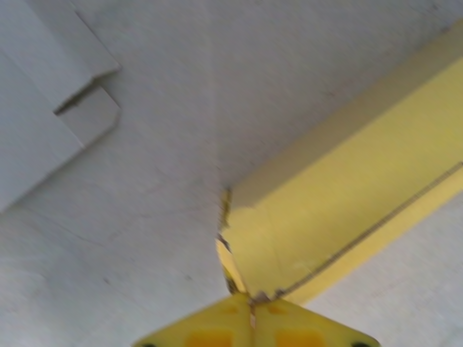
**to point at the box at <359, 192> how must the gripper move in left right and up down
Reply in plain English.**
Roughly 3.4 centimeters right and 2.8 centimeters up.

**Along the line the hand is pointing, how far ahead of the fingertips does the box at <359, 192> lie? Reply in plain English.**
2.2 centimeters.

